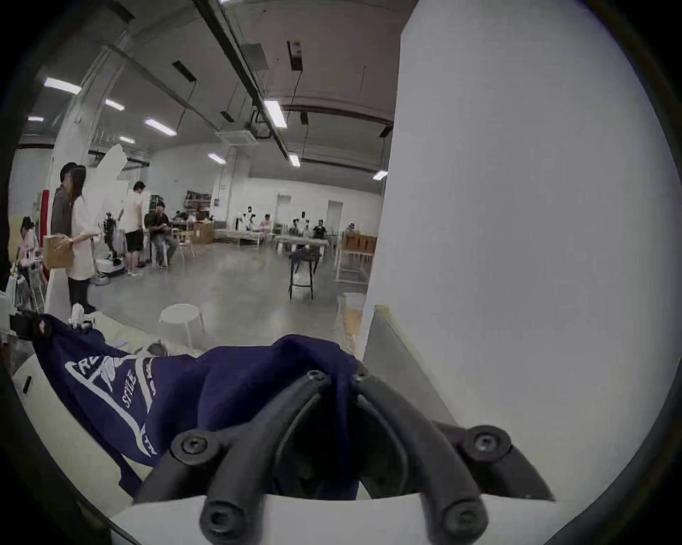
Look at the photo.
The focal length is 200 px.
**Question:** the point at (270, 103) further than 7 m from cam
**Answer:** no

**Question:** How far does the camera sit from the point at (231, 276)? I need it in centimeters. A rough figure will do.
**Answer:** ~354 cm

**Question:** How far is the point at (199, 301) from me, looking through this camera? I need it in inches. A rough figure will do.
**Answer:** ~93 in

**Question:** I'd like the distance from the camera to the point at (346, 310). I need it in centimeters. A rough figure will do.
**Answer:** ~285 cm

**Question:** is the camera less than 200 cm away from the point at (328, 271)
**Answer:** no

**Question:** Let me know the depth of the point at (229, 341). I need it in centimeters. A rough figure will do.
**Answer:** ~174 cm

